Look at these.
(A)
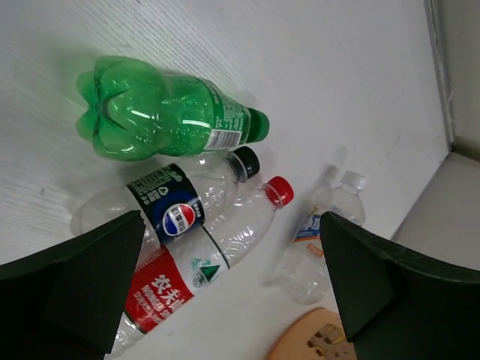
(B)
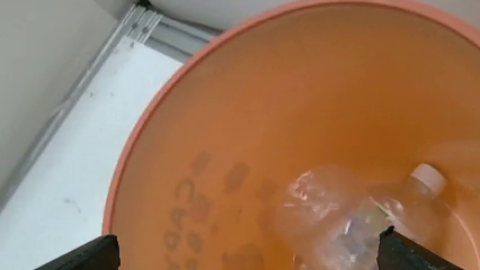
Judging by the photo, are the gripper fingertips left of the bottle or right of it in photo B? left
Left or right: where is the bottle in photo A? left
